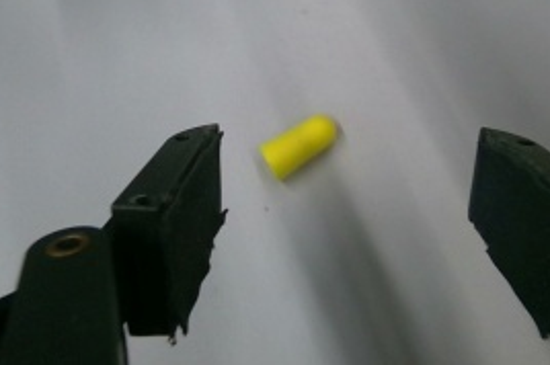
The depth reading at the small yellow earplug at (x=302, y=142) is 13.8 cm.
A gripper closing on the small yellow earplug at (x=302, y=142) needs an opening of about 1.1 cm.
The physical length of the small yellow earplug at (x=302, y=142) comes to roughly 2.4 cm.
